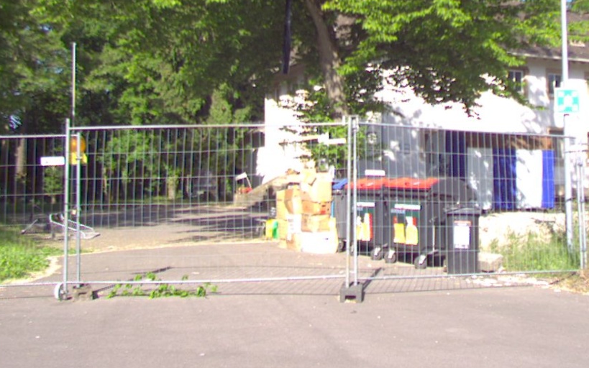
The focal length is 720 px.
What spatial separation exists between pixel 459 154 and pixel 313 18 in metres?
7.56

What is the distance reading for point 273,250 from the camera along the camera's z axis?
15.2 meters

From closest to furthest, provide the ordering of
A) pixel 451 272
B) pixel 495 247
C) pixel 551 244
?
pixel 451 272
pixel 551 244
pixel 495 247

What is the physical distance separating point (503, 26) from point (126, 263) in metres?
9.29

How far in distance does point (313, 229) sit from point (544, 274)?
18.2 feet

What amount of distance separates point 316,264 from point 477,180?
10318 mm

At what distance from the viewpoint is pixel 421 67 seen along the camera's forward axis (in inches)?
662

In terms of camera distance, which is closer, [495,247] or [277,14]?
[495,247]

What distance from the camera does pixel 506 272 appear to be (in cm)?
1075

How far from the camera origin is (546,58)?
115ft

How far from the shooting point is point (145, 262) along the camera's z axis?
13.6m

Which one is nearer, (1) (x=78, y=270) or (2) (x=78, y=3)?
(1) (x=78, y=270)

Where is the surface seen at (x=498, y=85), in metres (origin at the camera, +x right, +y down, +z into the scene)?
(4.70, -2.19, 16.03)

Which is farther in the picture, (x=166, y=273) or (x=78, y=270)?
(x=78, y=270)

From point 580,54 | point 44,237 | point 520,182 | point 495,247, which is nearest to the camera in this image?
point 495,247

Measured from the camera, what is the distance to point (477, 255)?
10.4 m

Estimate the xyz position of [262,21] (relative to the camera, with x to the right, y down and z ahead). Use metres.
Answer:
(-0.92, -4.63, 20.99)

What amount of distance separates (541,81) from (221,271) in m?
29.2

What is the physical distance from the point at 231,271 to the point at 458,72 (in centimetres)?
749

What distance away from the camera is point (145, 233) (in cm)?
2419

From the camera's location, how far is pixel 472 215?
10454 millimetres

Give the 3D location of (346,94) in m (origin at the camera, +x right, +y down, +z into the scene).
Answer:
(1.23, -2.03, 16.65)

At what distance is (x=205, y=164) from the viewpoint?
4234cm
